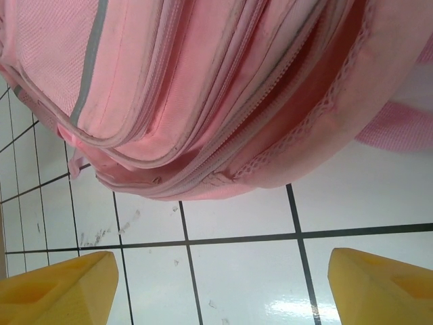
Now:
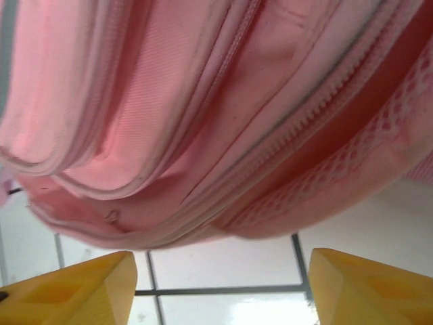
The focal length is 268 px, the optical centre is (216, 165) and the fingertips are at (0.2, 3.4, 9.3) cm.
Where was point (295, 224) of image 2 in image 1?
[275, 170]
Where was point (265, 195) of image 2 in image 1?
[260, 153]
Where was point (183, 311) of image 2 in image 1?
[208, 257]
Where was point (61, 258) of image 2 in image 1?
[117, 220]
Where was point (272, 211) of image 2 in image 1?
[261, 163]
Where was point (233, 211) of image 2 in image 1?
[237, 164]
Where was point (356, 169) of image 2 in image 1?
[308, 131]
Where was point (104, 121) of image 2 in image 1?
[155, 107]
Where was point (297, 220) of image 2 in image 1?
[276, 169]
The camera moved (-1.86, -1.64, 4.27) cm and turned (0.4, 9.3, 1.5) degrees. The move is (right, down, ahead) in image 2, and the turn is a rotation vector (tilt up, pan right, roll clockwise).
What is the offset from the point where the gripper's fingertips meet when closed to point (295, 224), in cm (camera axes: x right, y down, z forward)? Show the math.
Same point in image 1: (275, 170)
Lens distortion: small
Corrected for the turn = (275, 170) rotated by (-0.4, -9.3, -1.5) degrees = (231, 171)
Disparity in x = 231 - 295 = -64 px
Pixels from centre = 231 - 216 = 15 px
Depth = (focal length * move right - pixels from centre * move ahead) / disparity = (268 * (-1.86) - 15 * 4.27) / (-64) = (-498.48 - 64.05) / (-64) = -562.53 / (-64) = 8.8 cm
Right of the camera = (x - centre x) * depth / focal length = (295 - 216) * 8.8 / 268 = 2.6 cm
Down from the camera = (y - centre y) * depth / focal length = (224 - 165) * 8.8 / 268 = 1.9 cm
Offset = (right, down, depth) - fingertips = (2.6, 1.9, 8.8) - (0.2, 3.4, 9.3) = (2.4, -1.5, -0.5) cm
Between the fingers? maybe
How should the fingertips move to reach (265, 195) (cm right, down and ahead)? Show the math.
Same point in image 1: (260, 153)
Lens distortion: small
Corrected for the turn = (260, 153) rotated by (-0.4, -9.3, -1.5) degrees = (216, 154)
Disparity in x = 216 - 265 = -49 px
Pixels from centre = 216 - 216 = 0 px
Depth = (focal length * move right - pixels from centre * move ahead) / disparity = (268 * (-1.86) - 0 * 4.27) / (-49) = (-498.48 - 0) / (-49) = -498.48 / (-49) = 10.2 cm
Right of the camera = (x - centre x) * depth / focal length = (265 - 216) * 10.2 / 268 = 1.9 cm
Down from the camera = (y - centre y) * depth / focal length = (195 - 165) * 10.2 / 268 = 1.1 cm
Offset = (right, down, depth) - fingertips = (1.9, 1.1, 10.2) - (0.2, 3.4, 9.3) = (1.7, -2.3, 0.9) cm
Between the fingers? no
